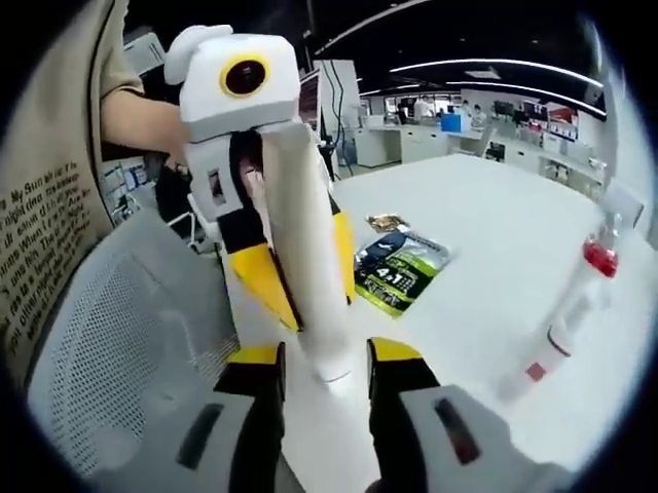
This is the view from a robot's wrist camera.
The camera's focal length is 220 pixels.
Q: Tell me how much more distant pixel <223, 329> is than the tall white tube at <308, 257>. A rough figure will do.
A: 6 in.
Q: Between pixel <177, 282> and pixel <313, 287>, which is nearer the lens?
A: Pixel <313, 287>.
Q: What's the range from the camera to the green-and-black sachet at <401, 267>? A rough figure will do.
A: 11 in.
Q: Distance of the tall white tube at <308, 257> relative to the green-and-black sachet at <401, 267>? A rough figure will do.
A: 9 in.
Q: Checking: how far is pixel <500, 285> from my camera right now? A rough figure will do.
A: 8 in.
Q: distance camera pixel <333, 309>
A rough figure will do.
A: 4 in.
